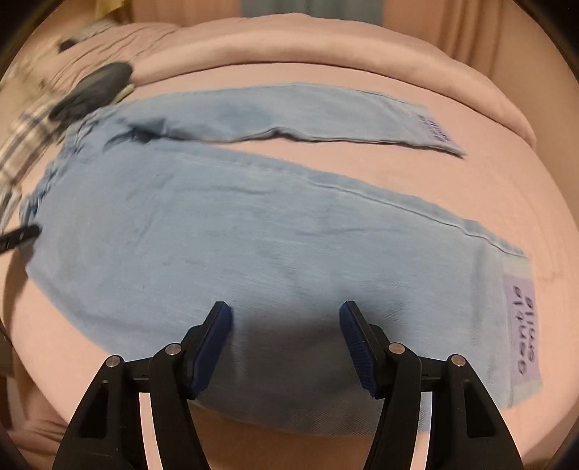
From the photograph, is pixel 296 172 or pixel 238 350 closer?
pixel 238 350

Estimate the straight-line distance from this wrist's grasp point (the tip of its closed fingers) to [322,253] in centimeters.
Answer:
3.7

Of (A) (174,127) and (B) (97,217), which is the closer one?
(B) (97,217)

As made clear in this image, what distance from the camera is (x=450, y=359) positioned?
0.197 feet

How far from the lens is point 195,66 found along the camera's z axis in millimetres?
349

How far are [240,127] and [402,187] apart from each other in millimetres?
165

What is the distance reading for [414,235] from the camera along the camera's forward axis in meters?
0.142

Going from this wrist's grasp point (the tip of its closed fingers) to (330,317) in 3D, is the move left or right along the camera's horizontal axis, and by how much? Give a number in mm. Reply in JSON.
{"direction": "right", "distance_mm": 23}

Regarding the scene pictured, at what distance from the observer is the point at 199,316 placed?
11.6cm

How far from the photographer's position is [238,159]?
0.177 m

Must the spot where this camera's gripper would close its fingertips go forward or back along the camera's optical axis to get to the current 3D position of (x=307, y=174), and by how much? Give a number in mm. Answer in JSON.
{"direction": "forward", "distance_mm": 40}

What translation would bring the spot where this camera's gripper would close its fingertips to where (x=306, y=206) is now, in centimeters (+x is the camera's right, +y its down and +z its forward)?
(1.3, -6.1, 2.2)

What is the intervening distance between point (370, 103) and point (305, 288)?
0.844 feet

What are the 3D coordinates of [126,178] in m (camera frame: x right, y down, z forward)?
(-0.156, -0.063, 0.170)

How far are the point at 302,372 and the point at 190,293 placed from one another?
7.9 centimetres

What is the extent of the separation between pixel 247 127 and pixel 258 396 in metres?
0.225

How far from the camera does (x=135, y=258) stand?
0.133m

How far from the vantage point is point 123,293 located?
119mm

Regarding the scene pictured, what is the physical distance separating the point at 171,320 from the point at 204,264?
0.134 ft

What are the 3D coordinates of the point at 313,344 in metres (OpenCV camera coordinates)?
(0.015, 0.054, 0.109)

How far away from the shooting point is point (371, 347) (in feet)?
0.240

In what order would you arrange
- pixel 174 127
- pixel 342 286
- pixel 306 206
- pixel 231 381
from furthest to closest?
pixel 174 127 > pixel 306 206 > pixel 342 286 > pixel 231 381

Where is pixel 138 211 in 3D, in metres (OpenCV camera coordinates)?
(-0.121, -0.025, 0.152)

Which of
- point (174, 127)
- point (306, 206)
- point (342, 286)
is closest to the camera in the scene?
point (342, 286)

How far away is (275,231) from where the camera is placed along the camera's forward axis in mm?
144
